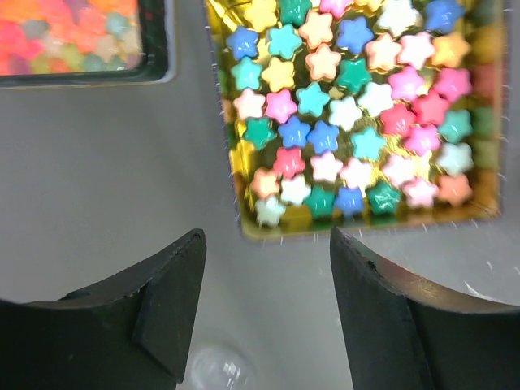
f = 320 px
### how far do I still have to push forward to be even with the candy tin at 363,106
About 11.4 centimetres.

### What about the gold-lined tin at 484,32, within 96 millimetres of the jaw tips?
No.

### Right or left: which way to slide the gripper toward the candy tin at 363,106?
Right.

